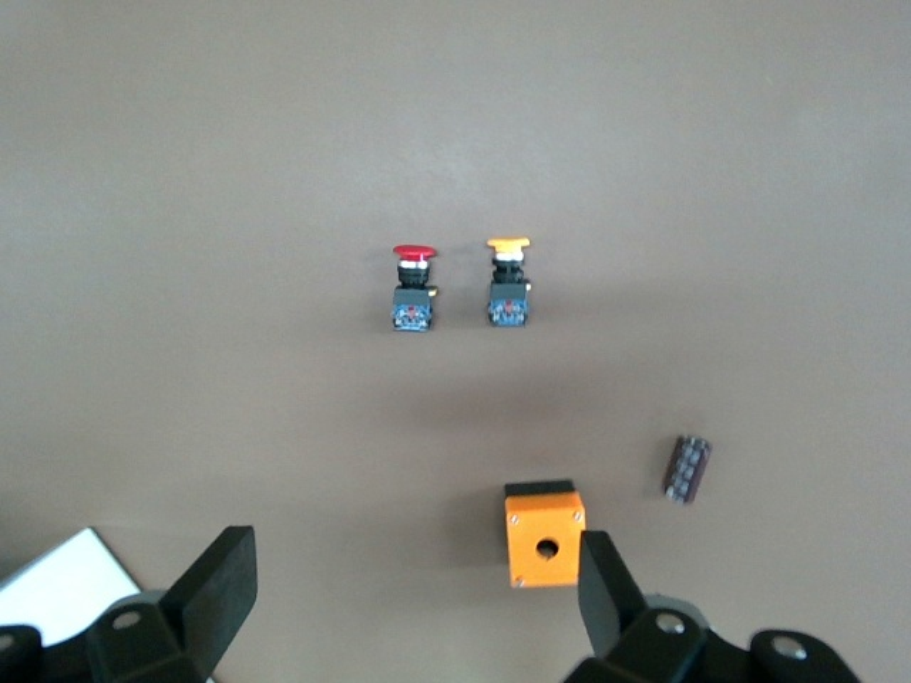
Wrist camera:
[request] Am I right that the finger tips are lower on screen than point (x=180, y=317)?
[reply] Yes.
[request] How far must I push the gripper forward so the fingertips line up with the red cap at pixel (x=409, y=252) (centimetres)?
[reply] Around 34.5cm.
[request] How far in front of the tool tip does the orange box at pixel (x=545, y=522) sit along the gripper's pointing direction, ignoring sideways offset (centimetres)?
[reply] Around 33.5cm.
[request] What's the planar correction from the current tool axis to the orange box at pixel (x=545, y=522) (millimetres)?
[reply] Right: 95mm; down: 148mm.
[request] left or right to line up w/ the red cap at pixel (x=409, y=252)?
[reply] Left.
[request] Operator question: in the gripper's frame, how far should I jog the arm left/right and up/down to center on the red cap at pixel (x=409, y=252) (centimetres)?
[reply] Left: 3.1cm; up: 10.2cm.
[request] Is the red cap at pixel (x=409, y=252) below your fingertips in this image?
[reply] No.
